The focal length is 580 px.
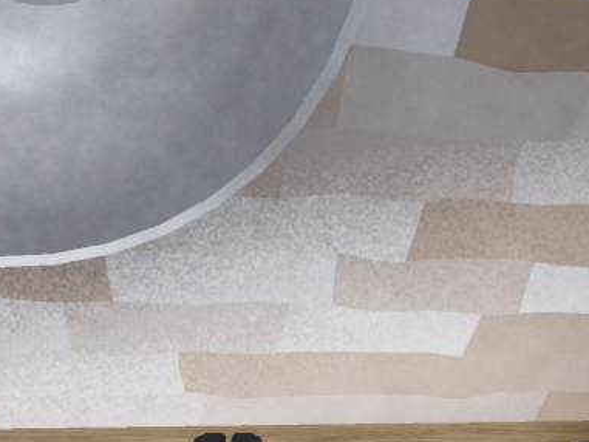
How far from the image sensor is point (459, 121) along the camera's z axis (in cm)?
20.3

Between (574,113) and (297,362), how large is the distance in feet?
0.481

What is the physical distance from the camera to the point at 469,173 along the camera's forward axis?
0.214 m

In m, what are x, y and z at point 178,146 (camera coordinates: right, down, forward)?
(-0.030, -0.020, 0.151)

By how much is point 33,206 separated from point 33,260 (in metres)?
0.019

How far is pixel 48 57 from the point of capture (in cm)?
16.4

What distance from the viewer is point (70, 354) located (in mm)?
231

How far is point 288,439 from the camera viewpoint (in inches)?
52.32

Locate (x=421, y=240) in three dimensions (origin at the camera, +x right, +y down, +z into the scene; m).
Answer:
(0.050, 0.008, 0.227)

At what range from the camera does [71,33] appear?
16.4 cm

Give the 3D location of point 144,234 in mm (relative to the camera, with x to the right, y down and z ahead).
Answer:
(-35, 3, 134)

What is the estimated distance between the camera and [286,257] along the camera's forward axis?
0.222m

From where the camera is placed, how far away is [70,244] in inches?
5.31

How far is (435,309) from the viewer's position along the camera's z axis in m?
0.247
